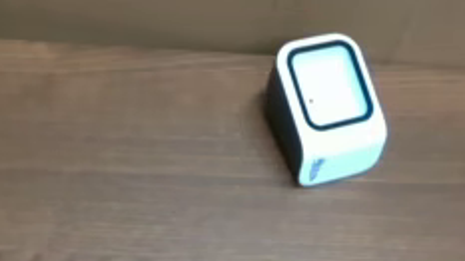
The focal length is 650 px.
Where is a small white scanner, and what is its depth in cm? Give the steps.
Pixel: (328, 124)
Edge pixels: (298, 41), (347, 176)
Size in pixels = √((347 − 298)² + (176 − 41)²) = 144 px
Physical size ≈ 13.9 cm
Distance = focal length × physical size ÷ size in pixels = 650 × 13.9 ÷ 144 = 62.7 cm
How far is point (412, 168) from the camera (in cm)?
66.7
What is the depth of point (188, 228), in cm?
60.9
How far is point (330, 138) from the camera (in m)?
0.602
